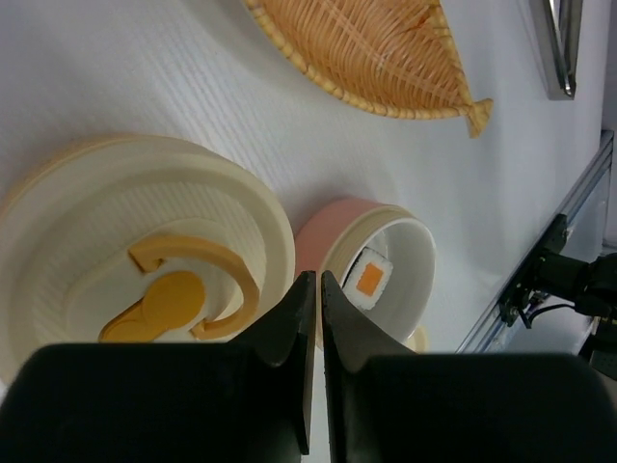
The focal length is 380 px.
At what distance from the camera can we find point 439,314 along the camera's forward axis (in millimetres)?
435

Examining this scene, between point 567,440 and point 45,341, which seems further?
point 45,341

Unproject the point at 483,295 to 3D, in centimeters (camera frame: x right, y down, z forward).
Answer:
(22.8, 8.5, 50.2)

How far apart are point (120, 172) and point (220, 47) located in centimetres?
11.0

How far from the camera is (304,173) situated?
0.253 meters

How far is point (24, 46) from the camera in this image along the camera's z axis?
0.147 meters

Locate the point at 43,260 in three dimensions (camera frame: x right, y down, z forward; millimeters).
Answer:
(-83, 9, 115)

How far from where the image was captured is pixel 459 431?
0.096ft

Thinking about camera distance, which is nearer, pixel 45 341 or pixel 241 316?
pixel 45 341

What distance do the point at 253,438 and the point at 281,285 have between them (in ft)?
0.437

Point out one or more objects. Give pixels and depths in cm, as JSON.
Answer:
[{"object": "orange handle", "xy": [184, 288], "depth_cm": 14.6}]

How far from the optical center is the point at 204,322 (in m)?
0.160

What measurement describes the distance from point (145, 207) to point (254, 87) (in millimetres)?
114

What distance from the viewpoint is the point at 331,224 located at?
0.245 meters

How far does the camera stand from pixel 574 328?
89.1 centimetres

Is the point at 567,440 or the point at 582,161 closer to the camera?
the point at 567,440

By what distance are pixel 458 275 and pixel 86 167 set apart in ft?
1.333

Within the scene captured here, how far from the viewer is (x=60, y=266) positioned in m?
0.119
